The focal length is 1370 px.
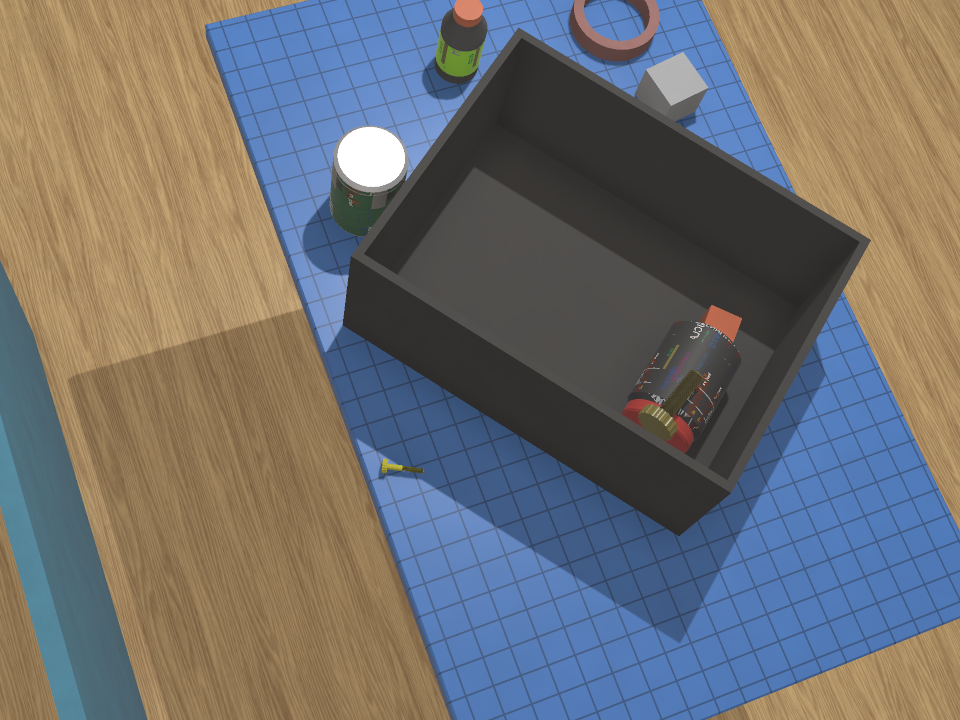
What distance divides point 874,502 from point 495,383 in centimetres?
42.4

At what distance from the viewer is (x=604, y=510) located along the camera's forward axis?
1370 mm

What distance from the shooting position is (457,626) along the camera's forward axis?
4.298ft

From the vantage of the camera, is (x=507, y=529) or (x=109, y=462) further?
(x=109, y=462)

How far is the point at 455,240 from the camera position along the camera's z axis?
1447mm

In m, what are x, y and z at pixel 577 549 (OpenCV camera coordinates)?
(0.096, 0.186, 1.352)

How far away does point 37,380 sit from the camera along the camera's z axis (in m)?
1.838

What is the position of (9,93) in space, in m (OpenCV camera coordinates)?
(-0.763, -0.432, 2.229)

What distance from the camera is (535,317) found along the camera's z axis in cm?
142.9

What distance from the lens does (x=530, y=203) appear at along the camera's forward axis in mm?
1474

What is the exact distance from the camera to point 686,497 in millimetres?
1278

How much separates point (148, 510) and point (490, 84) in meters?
0.982

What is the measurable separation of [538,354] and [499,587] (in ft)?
0.804

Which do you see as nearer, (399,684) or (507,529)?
(507,529)

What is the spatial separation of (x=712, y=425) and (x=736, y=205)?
226 mm

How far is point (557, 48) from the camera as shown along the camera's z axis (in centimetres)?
155.0

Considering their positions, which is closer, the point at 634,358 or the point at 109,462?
the point at 634,358

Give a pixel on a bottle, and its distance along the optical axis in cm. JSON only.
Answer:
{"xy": [461, 42], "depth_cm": 144.4}

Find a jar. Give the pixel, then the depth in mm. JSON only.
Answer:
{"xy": [673, 368], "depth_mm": 1346}
